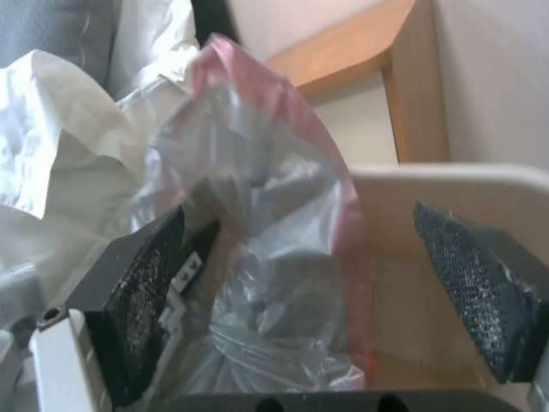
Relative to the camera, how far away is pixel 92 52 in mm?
581

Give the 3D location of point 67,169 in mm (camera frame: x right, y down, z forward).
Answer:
(-290, -39, 383)

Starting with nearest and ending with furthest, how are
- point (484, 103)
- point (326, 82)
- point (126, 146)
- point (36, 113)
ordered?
point (36, 113) → point (326, 82) → point (126, 146) → point (484, 103)

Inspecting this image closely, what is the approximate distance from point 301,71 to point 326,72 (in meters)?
0.09

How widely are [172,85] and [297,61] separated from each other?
0.933ft

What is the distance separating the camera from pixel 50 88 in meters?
0.28

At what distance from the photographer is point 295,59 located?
21.95 inches

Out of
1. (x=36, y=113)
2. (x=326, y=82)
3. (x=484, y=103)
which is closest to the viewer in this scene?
(x=36, y=113)

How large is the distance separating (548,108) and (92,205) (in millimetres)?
839

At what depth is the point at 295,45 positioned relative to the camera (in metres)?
0.71

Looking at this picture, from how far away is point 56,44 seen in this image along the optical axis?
1.718ft

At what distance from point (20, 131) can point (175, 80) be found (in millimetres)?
384

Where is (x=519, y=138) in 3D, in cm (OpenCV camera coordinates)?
(51.9, -10.8, 58.0)

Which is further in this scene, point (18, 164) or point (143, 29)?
point (143, 29)

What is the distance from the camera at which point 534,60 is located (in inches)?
20.22

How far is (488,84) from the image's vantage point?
22.17 inches

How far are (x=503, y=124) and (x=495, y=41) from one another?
13.5 cm

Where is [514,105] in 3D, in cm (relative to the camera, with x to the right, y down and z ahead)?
(49.0, -15.5, 55.8)

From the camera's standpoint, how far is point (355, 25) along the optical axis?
53.0cm

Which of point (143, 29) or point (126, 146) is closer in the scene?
point (126, 146)

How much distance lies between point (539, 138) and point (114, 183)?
2.688 feet

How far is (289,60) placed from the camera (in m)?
0.59

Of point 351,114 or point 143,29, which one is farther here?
point 143,29
